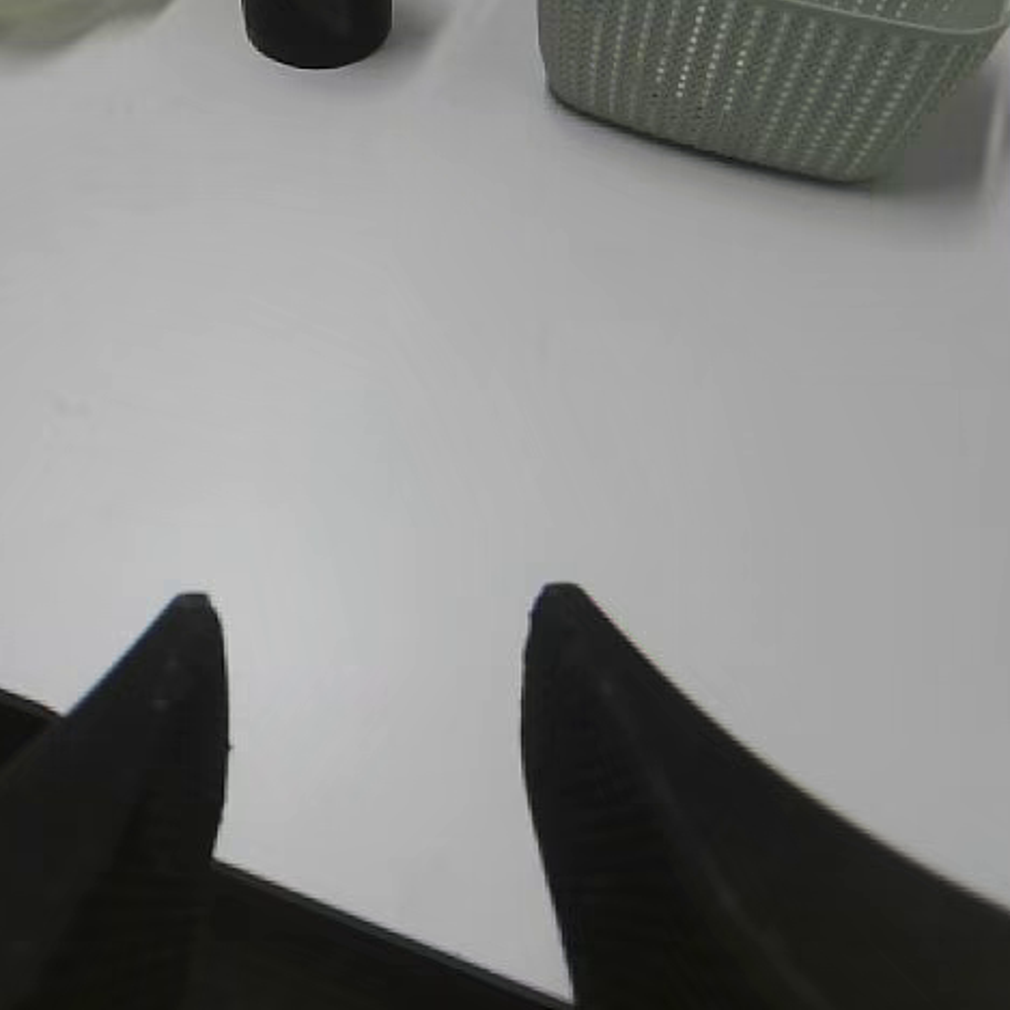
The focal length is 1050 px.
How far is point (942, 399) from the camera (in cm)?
41.0
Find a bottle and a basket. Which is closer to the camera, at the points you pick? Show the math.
Bottle: pixel (309, 20), depth ≈ 50.7 cm
Basket: pixel (806, 74), depth ≈ 43.5 cm
Compare the depths: 43.5 < 50.7
Closer: basket
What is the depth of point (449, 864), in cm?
30.9
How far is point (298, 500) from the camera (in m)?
0.380
